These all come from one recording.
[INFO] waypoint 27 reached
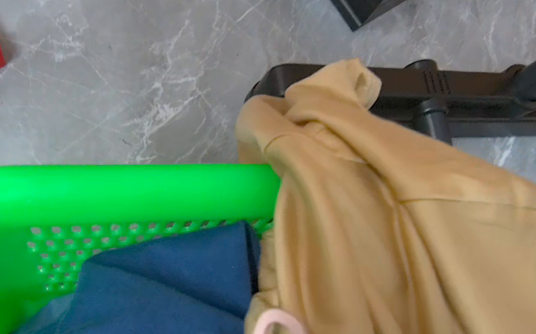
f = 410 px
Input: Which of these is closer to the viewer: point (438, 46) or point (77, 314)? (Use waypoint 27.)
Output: Point (77, 314).
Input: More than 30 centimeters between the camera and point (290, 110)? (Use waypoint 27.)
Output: No.
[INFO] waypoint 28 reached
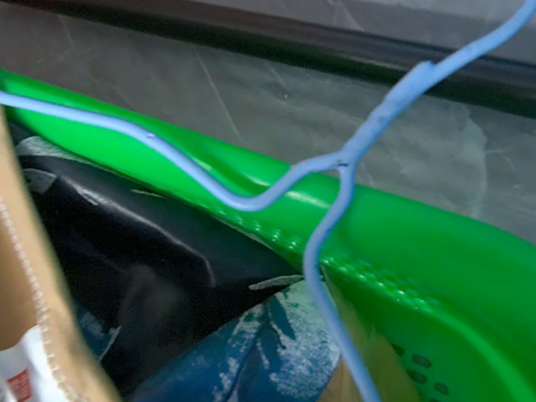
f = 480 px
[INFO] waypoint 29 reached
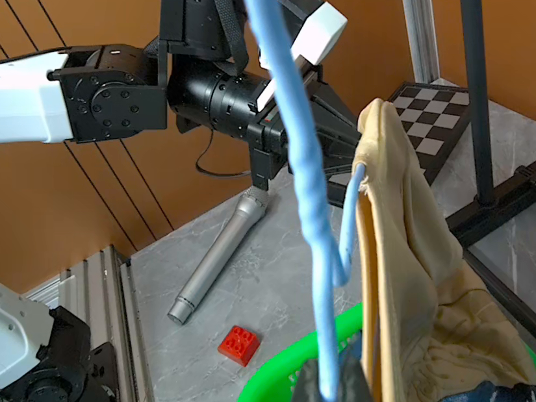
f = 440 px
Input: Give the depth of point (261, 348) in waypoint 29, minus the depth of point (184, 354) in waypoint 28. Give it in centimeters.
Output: 44.1 centimeters.
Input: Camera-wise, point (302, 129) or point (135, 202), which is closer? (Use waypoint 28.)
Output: Point (135, 202).
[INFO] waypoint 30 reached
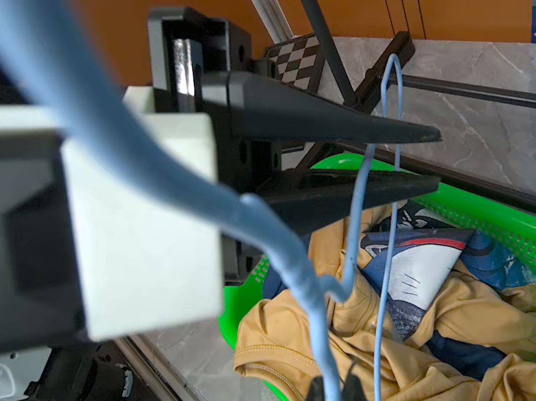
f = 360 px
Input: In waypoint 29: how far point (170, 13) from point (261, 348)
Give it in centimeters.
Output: ~40.3 centimeters.
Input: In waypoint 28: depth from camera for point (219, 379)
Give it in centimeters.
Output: ~14.7 centimeters.
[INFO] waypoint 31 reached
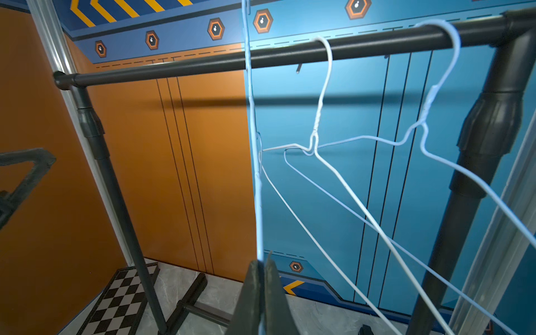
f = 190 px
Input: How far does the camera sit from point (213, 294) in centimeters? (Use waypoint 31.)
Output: ~68.6 centimeters.
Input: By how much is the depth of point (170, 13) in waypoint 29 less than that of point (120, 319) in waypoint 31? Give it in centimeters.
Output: 24.2 centimeters.
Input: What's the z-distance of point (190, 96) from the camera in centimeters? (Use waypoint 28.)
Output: ~25.7 centimeters.
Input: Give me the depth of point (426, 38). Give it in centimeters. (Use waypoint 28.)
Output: ~22.2 centimeters.
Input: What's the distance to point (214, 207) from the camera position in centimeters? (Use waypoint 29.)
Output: ~84.8 centimeters.
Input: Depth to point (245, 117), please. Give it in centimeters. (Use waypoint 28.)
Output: ~24.6 centimeters.
